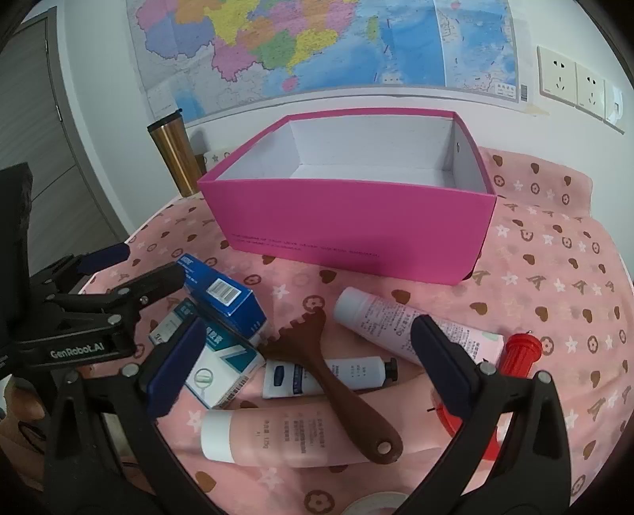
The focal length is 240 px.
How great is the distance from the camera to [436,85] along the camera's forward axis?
27.7 centimetres

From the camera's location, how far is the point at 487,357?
13.4 centimetres

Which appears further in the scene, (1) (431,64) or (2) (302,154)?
(2) (302,154)

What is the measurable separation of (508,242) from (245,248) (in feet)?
1.078

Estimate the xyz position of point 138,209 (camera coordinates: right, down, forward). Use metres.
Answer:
(-0.879, -0.200, 1.034)

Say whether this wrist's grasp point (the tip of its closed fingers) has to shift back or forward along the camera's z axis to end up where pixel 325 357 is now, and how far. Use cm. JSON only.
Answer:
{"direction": "forward", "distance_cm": 5.3}

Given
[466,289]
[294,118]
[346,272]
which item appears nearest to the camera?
[466,289]

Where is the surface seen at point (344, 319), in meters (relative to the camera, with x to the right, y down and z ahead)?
(0.028, 0.056, 0.183)

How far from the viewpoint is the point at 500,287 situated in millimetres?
184

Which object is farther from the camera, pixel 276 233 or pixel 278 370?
pixel 276 233

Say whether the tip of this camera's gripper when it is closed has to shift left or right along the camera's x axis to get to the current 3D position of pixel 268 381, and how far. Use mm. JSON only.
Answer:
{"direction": "left", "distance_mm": 32}

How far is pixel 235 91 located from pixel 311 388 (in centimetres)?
53.3

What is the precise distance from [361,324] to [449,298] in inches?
3.65

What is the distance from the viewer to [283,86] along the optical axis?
0.385 metres

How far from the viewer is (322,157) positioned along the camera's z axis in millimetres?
427

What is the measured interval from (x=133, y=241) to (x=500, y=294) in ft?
1.887

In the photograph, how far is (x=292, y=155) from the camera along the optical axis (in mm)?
424

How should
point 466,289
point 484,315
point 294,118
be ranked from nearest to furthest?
point 484,315
point 466,289
point 294,118

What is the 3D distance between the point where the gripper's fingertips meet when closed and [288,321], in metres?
0.094

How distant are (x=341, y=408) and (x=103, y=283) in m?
0.426

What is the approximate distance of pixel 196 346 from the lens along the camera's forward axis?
88mm

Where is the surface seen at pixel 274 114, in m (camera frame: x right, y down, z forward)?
(-0.067, -0.269, 0.436)

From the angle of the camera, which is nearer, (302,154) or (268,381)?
(268,381)

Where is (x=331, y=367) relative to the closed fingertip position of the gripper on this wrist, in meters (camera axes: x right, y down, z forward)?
(0.016, 0.049, 0.030)

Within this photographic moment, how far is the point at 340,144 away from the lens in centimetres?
39.3

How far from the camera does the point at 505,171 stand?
283 mm

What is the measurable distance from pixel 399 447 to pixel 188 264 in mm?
223
